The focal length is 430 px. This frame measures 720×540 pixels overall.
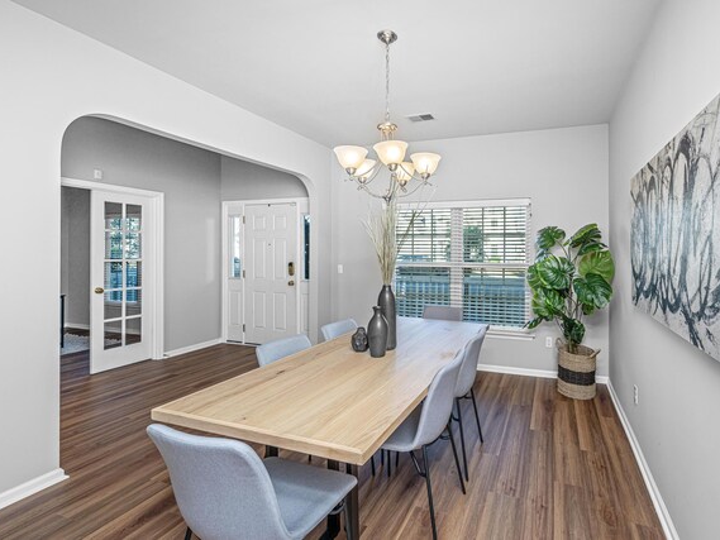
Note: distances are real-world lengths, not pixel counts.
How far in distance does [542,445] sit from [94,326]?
14.4 feet

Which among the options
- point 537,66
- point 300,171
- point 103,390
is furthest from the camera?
point 300,171

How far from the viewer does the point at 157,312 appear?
508 centimetres

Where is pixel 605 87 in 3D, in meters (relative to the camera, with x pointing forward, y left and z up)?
(3.36, -1.94, 1.44)

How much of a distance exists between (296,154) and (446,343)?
2.94 meters

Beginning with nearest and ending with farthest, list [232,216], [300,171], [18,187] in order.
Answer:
[18,187] < [300,171] < [232,216]

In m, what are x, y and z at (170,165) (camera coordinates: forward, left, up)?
(5.29, 2.32, 1.28)

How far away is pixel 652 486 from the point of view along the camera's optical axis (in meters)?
2.28

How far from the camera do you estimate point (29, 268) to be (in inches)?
93.8

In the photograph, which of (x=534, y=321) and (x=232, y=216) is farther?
(x=232, y=216)

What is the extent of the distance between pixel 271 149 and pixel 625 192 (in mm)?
3199

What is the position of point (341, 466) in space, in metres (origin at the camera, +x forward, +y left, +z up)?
(2.55, 0.11, -1.16)

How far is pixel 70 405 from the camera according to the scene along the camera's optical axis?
144 inches

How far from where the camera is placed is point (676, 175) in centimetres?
180

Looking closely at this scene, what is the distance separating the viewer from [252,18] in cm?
246

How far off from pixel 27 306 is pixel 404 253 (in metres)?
3.71

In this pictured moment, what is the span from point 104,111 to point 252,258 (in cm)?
339

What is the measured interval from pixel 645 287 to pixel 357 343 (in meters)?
1.68

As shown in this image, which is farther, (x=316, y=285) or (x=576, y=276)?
(x=316, y=285)

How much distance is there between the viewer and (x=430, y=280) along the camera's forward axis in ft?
16.7

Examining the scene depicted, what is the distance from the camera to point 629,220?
309 centimetres

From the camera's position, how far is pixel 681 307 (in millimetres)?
1710

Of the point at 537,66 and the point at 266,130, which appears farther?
the point at 266,130
